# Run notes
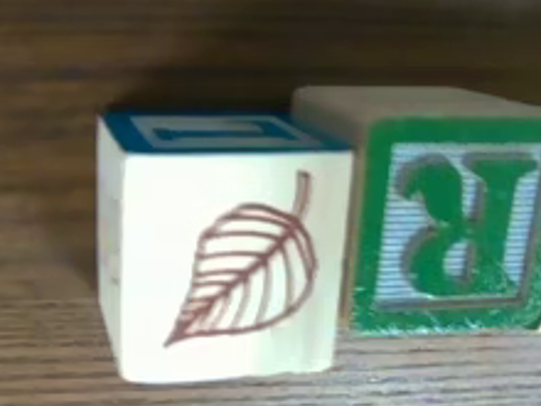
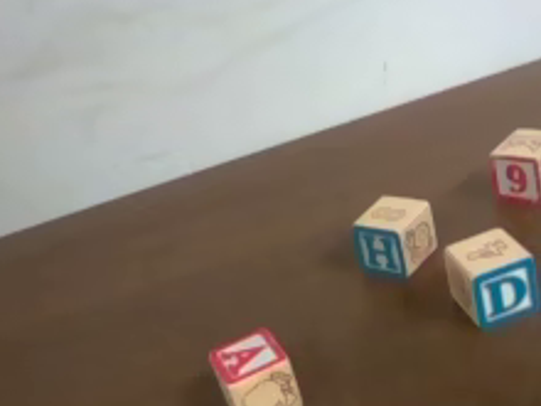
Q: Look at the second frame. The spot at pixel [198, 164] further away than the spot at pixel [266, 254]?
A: yes
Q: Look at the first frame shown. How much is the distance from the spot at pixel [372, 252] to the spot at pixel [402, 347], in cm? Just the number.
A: 4.8
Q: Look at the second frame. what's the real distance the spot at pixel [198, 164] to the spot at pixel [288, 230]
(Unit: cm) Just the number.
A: 14.4
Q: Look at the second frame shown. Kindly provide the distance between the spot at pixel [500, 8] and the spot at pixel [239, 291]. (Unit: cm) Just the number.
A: 30.6
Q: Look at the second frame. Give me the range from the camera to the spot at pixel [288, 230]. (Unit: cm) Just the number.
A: 51.1
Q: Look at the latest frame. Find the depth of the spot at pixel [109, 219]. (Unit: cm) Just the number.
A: 59.8
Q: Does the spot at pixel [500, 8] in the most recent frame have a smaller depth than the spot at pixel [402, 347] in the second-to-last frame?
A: no
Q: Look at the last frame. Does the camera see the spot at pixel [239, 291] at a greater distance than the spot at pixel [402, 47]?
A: no
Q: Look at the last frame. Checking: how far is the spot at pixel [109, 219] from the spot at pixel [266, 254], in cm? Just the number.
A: 16.2
